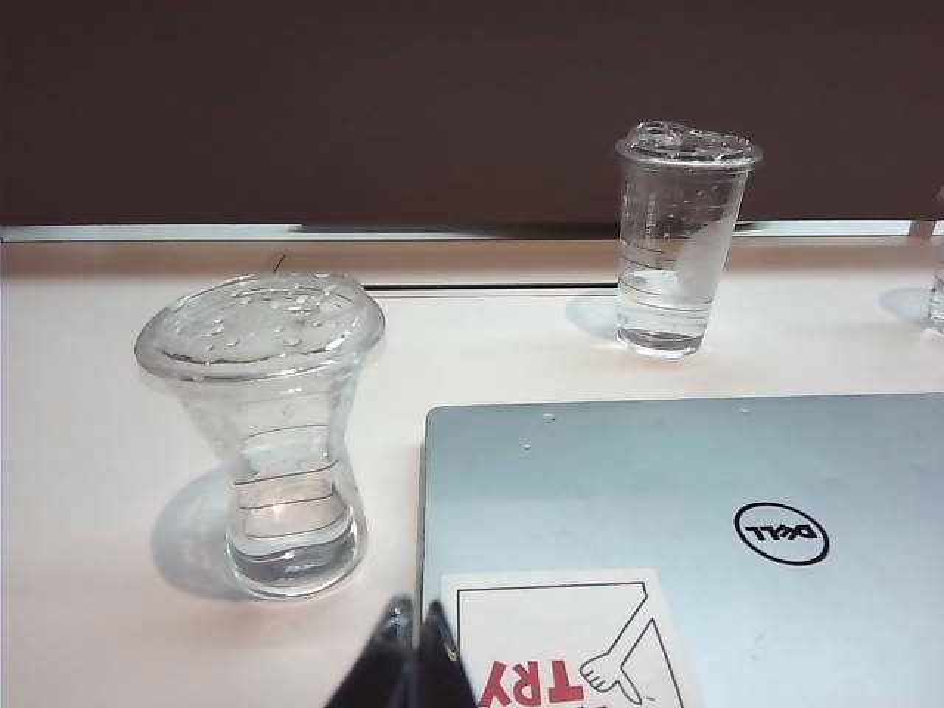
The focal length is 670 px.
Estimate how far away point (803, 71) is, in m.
0.644
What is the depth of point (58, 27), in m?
0.596
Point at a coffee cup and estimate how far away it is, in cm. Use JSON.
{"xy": [272, 441], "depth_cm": 25.0}
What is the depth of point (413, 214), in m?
0.704
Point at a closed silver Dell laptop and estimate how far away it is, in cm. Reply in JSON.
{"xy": [693, 516], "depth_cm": 31.5}
